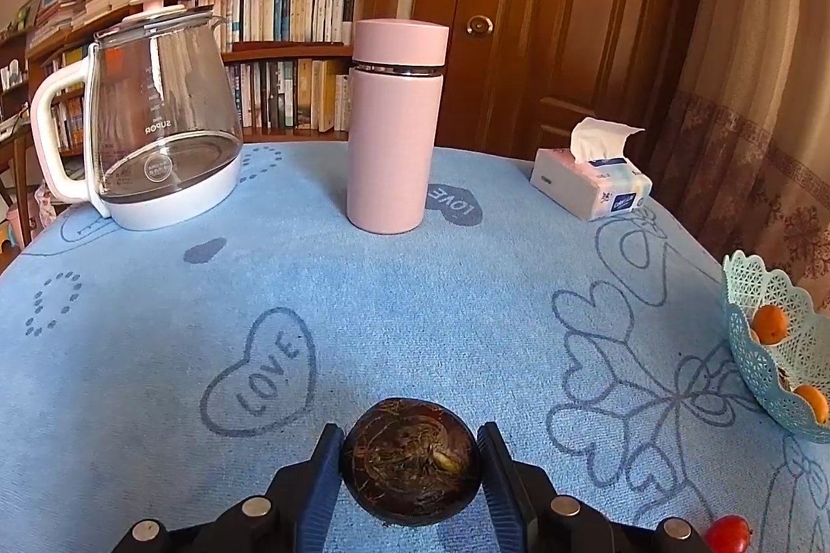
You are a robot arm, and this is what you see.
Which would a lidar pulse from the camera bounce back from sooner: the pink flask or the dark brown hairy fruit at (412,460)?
the dark brown hairy fruit
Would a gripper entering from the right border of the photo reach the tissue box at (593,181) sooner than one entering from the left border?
yes
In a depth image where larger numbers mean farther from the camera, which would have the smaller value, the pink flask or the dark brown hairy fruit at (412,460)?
the dark brown hairy fruit
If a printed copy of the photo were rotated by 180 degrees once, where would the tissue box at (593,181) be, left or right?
left
